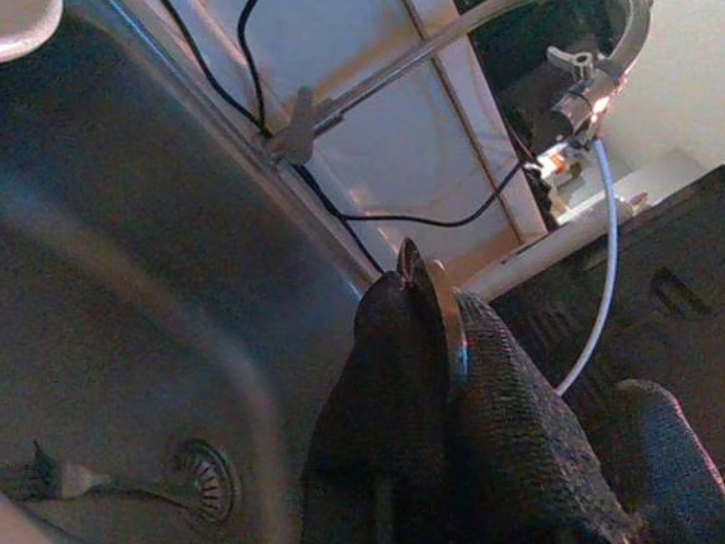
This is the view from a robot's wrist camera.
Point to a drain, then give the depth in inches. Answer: (202, 478), 20 inches
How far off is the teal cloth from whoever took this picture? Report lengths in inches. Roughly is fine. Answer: I can't see the teal cloth here.
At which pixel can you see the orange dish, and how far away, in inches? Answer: I can't answer that: there isn't an orange dish in the photo.
